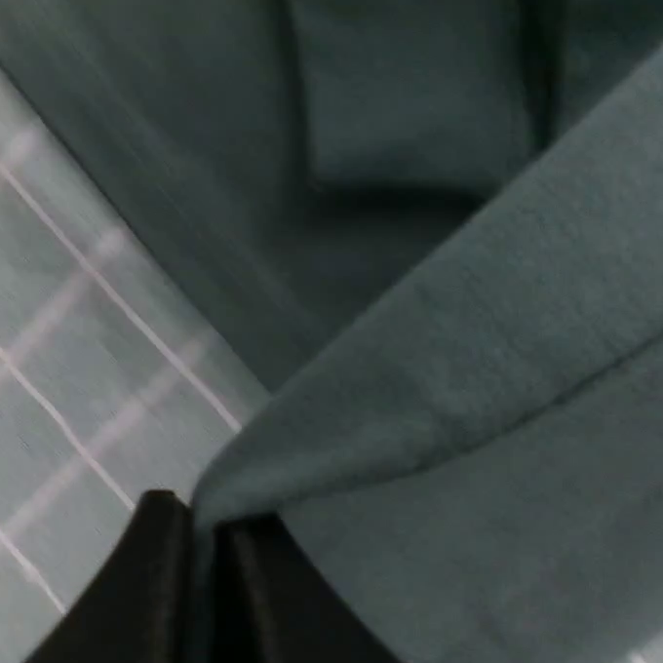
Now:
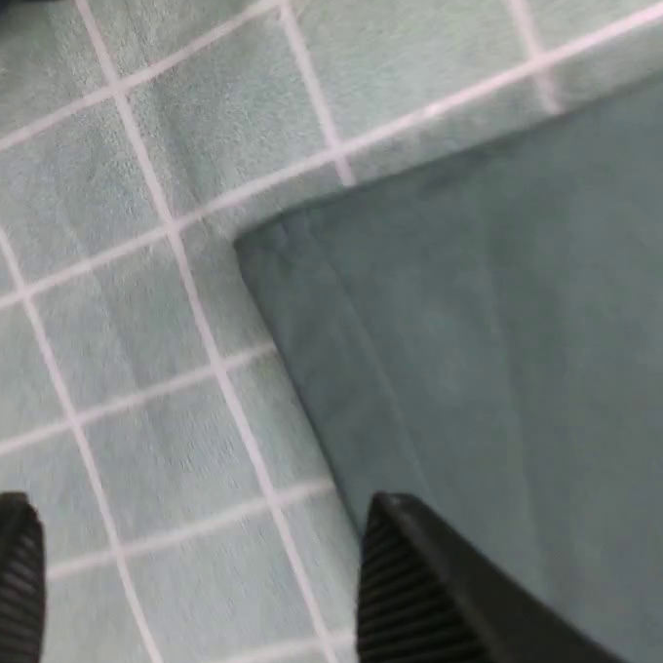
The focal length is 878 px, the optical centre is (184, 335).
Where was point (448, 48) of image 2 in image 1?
out of view
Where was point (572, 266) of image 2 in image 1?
out of view
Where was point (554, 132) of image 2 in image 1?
out of view
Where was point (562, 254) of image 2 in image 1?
out of view
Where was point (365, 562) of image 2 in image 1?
on the gripper
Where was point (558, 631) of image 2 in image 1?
on the gripper
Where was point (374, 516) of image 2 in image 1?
on the gripper
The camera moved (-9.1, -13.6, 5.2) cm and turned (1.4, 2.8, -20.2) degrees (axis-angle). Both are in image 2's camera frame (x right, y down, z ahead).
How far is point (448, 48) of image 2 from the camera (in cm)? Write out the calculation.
Same point in image 1: out of view, so can't triangulate
Depth ≈ 21.3 cm
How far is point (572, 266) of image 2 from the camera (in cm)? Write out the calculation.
Same point in image 1: out of view, so can't triangulate
Depth ≈ 21.2 cm
